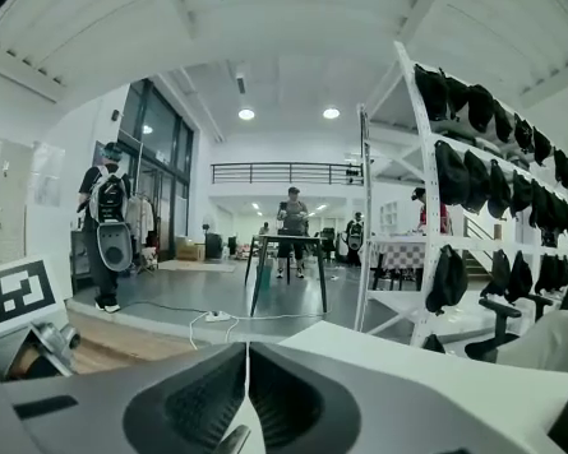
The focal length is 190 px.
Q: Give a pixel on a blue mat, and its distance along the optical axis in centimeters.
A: I can't find the blue mat in this picture.
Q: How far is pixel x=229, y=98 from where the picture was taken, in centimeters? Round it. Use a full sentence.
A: Seen from the camera, pixel x=229, y=98 lies at a depth of 526 cm.
